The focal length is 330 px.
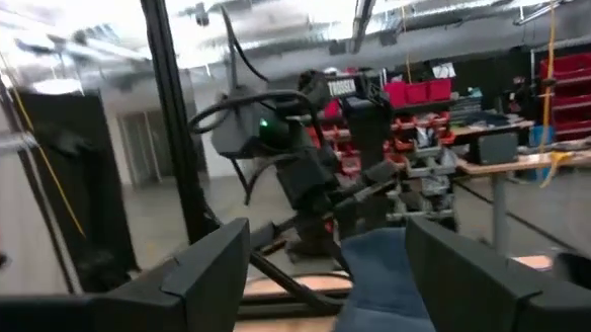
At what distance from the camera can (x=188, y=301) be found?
60 mm

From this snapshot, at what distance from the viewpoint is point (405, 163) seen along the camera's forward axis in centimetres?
217.8

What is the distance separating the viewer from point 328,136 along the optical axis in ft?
7.417

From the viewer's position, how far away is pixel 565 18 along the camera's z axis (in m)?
4.423

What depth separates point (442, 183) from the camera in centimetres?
211.8

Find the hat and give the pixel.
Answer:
(384, 293)

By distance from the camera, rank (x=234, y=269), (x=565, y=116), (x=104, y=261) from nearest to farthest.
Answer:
1. (x=234, y=269)
2. (x=104, y=261)
3. (x=565, y=116)

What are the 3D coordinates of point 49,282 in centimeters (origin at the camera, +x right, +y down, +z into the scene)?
(-161.4, 76.5, 209.6)

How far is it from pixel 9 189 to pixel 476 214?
3762 mm

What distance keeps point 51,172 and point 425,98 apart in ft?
8.498

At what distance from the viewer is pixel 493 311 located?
0.064 m

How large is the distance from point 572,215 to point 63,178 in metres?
4.272

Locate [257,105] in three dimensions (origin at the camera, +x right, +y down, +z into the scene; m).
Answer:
(-0.039, -0.062, 0.339)

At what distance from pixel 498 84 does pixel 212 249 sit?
5299mm

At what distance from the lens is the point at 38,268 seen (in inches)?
80.58

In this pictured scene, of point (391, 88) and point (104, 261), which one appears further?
point (391, 88)

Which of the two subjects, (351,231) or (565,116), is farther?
(565,116)

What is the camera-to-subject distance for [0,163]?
75.97 inches
